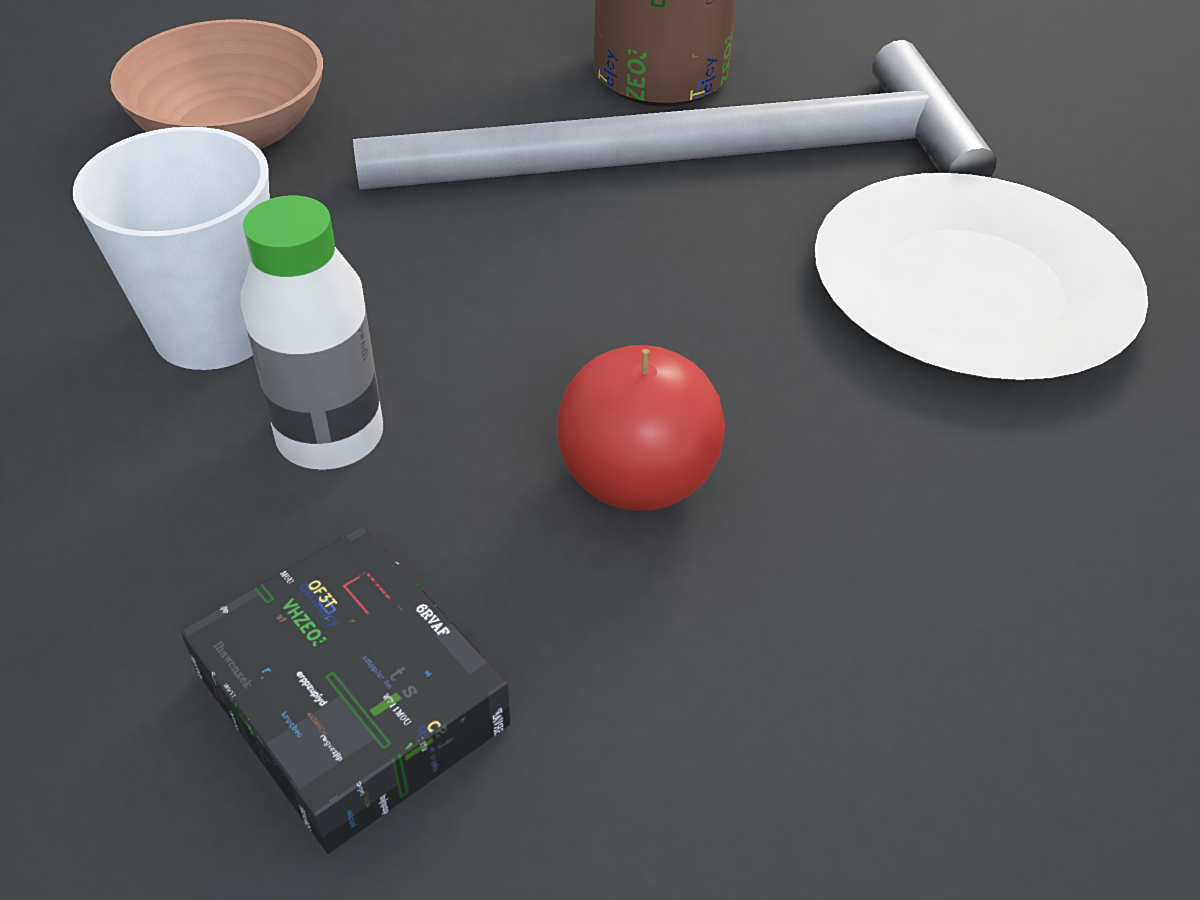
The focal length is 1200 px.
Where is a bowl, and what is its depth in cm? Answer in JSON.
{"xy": [221, 79], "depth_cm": 66.0}
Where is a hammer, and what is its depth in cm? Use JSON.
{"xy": [694, 134], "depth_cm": 61.7}
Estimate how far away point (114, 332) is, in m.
0.533
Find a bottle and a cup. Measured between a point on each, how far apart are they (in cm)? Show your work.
Bottle: at (309, 336), depth ≈ 42.9 cm
Cup: at (183, 263), depth ≈ 46.6 cm
Offset across the image ≈ 6.6 cm
Depth offset = 46.6 - 42.9 = 3.7 cm
Straight-line distance = sqrt(offset across the image^2 + depth offset^2) = sqrt(6.6^2 + 3.7^2) = 7.6 cm
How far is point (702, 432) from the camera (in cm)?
43.7
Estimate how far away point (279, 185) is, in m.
0.612
